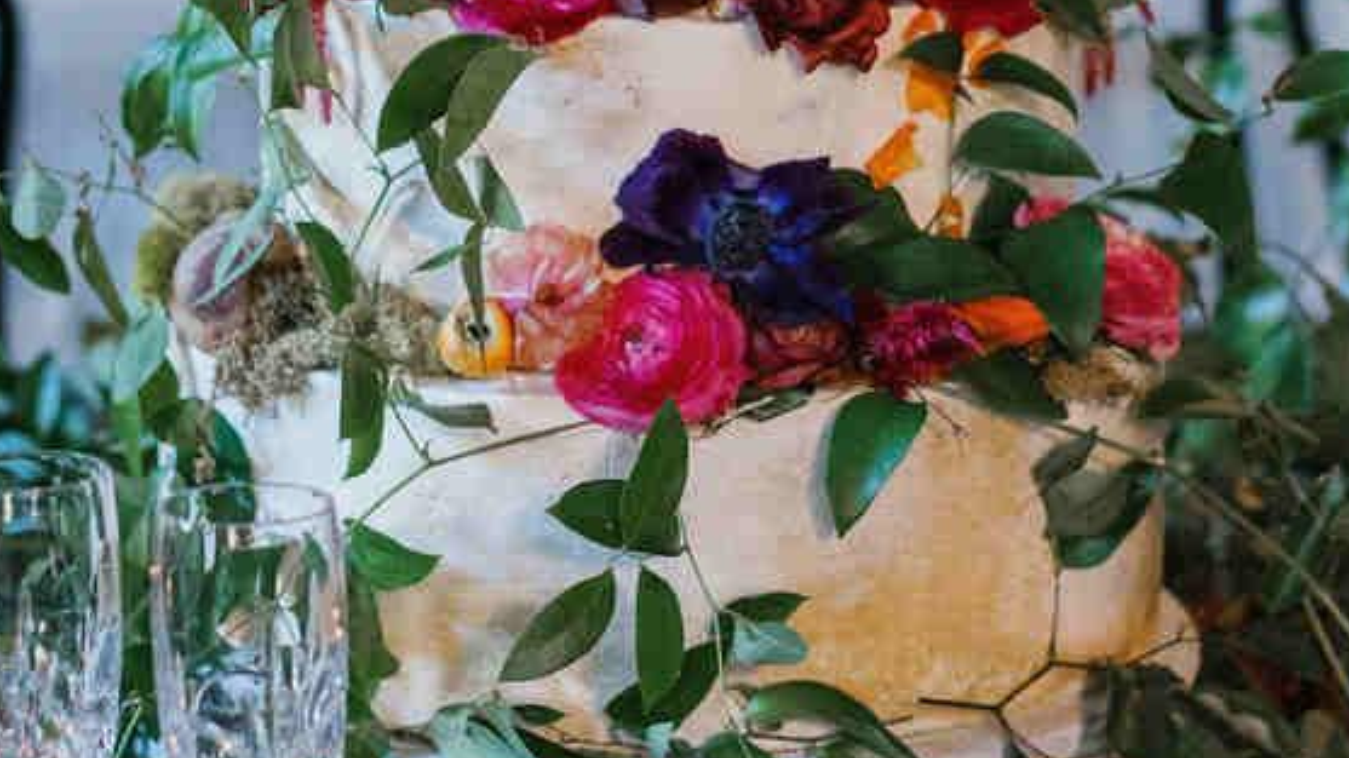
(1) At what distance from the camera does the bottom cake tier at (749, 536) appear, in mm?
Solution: around 2067 millimetres
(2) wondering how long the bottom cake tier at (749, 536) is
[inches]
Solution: around 12.4 inches
